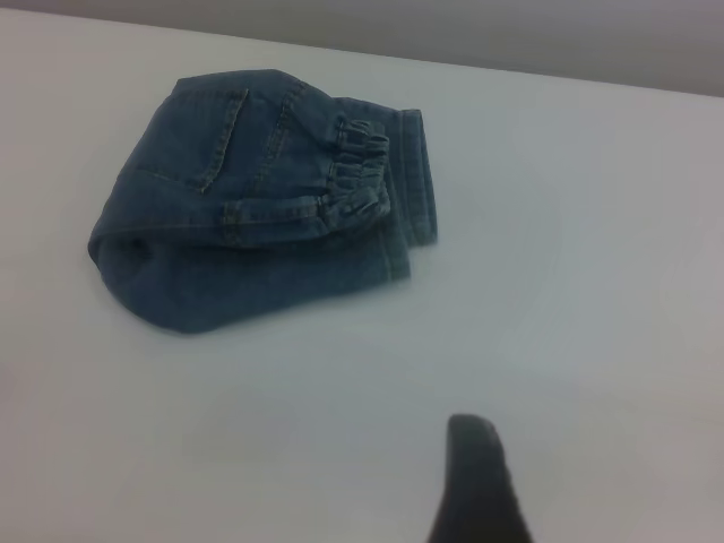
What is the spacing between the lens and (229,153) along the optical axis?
0.59 meters

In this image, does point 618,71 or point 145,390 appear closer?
point 145,390

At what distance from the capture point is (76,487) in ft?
1.44

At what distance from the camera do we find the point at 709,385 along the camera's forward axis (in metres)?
0.49

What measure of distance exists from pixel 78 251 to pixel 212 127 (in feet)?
0.50

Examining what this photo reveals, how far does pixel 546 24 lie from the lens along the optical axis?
2.460 feet

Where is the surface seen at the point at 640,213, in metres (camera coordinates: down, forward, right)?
(-0.056, 0.593, 0.244)

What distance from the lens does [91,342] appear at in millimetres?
508

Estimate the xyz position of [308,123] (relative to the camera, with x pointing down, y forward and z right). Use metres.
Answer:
(-0.131, 0.584, -0.040)

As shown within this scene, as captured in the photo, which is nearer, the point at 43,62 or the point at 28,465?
the point at 28,465

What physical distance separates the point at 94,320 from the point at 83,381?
0.177 feet

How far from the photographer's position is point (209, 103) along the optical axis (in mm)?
613

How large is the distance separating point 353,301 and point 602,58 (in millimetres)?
442

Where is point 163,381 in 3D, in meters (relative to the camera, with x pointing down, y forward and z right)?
(0.073, 0.484, -0.135)

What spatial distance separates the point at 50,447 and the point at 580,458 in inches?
13.66

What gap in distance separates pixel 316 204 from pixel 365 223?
43 mm

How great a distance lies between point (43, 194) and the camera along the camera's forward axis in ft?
2.01

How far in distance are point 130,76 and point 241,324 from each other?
1.194 feet

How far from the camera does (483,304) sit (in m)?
0.53

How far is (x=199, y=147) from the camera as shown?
59.1 cm

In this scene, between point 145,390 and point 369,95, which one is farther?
point 369,95
